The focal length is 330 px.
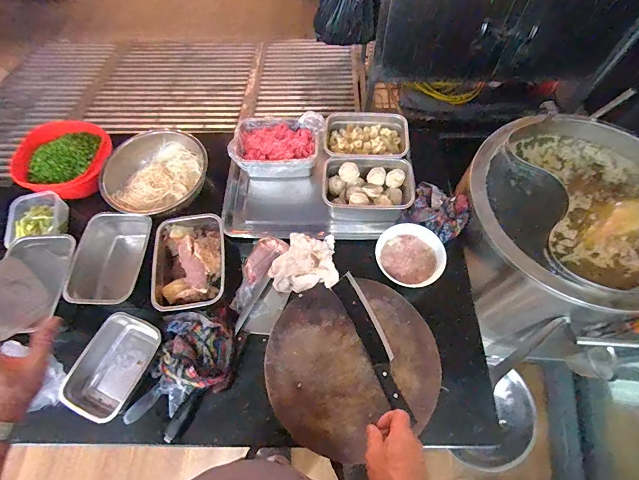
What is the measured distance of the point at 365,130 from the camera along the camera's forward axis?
87.3 centimetres

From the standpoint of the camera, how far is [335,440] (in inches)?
23.12

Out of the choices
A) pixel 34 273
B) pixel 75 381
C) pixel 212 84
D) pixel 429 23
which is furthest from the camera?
pixel 212 84

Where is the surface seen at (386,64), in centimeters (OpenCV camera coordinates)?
(32.5, -84.8, 160.1)

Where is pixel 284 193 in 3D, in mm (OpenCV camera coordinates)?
(-92, -122, 872)

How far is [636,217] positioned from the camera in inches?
28.85

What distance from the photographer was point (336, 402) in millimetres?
613

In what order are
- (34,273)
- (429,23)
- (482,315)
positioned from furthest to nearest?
1. (429,23)
2. (482,315)
3. (34,273)

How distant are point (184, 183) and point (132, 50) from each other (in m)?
1.937

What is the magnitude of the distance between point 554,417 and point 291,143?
1.267 m

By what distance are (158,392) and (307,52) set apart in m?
2.305

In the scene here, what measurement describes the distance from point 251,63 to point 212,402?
2.251m

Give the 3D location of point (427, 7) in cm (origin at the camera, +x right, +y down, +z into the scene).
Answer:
(46.2, -99.5, 141.5)

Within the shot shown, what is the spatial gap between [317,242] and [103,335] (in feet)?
1.576

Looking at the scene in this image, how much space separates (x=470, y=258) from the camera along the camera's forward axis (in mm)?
754

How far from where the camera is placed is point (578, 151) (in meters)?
0.828

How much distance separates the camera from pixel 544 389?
1187 millimetres

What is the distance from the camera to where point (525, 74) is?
5.221 ft

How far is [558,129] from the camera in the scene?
0.861 metres

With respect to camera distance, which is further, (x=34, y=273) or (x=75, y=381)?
(x=34, y=273)

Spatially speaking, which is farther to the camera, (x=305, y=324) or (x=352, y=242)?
(x=352, y=242)

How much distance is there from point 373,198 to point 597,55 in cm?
143.9

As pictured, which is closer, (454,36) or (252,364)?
(252,364)
